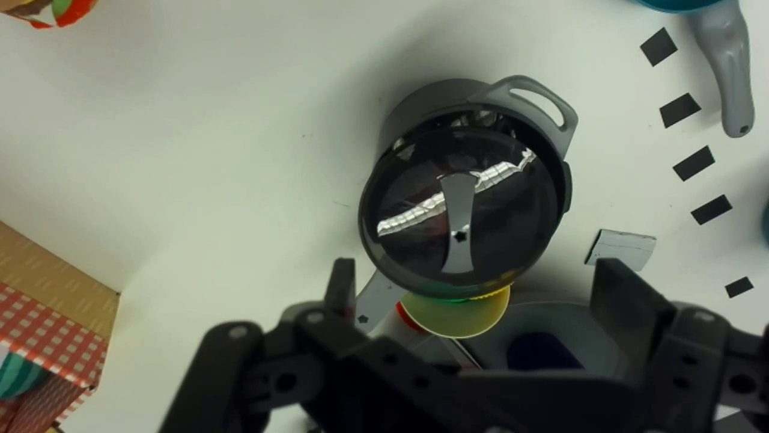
How much jaw opening does the lid at (460, 214) require, in cm? Tell me briefly.

About 11.5 centimeters, judging by the image.

What is the distance between the camera and the blue pan at (714, 20), in cm? Tell me briefly.

About 27.2 centimeters from the camera.

